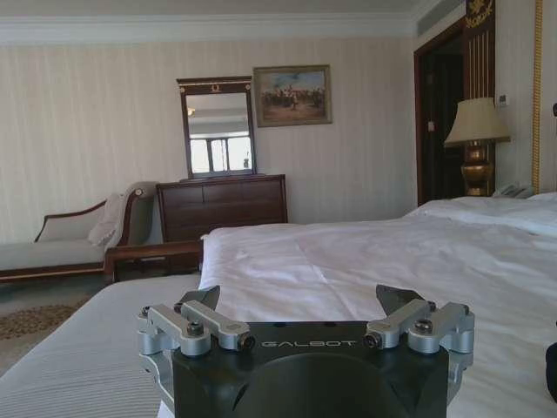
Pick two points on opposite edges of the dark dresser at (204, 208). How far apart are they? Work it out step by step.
Real size ≈ 112.7 cm
Opposite edges: (160, 212), (285, 202)
Apparent size = √((285 − 160)² + (212 − 202)²) = 125 px
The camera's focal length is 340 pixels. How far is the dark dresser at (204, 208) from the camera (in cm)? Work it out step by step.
Depth = focal length × real size ÷ apparent size = 340 × 112.7 ÷ 125 = 306.5 cm
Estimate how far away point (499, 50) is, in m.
2.537
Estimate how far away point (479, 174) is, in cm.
251.2
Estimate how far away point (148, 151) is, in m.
3.449
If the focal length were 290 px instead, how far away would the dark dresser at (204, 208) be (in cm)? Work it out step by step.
Depth = focal length × real size ÷ apparent size = 290 × 112.7 ÷ 125 = 261.5 cm
